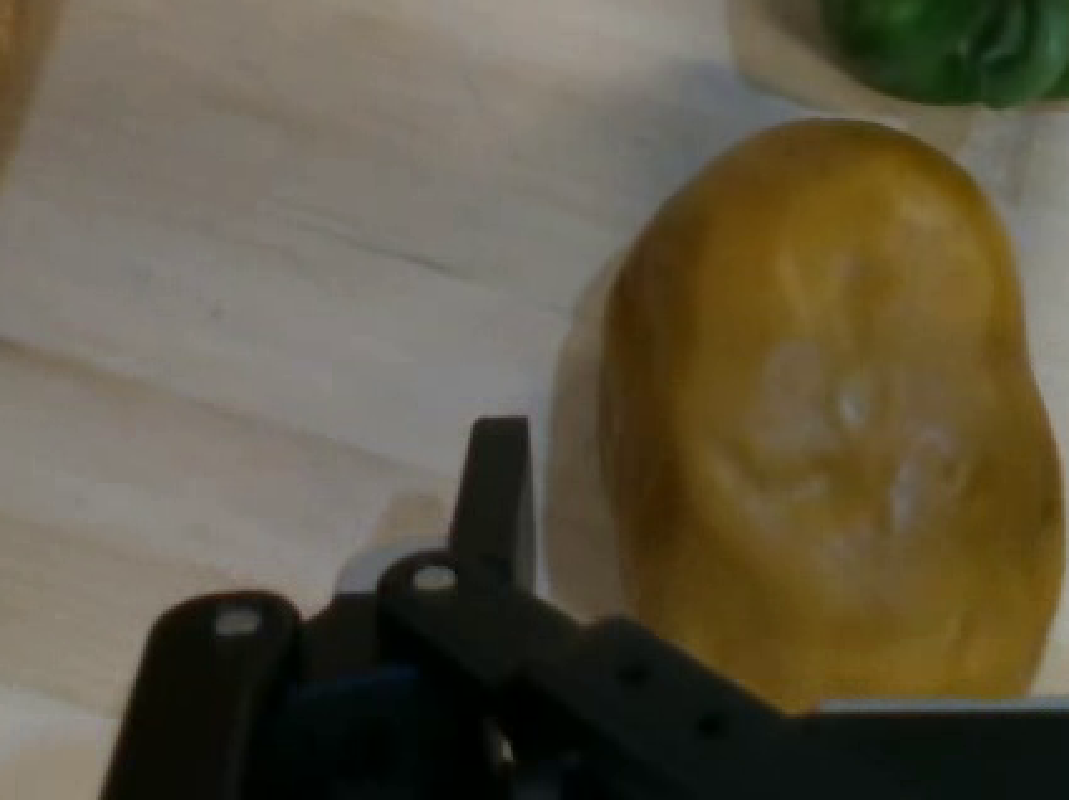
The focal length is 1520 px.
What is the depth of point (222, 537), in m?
0.234
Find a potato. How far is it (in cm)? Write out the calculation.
Pixel: (833, 411)
Endpoints: (597, 428), (1041, 399)
Size in the image = √((1041 - 597)² + (428 - 399)²) = 445 px
Physical size ≈ 6.2 cm
Distance = focal length · physical size / size in the image = 1520 · 6.2 / 445 = 21.2 cm
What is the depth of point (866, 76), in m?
0.254
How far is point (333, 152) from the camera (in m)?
0.253
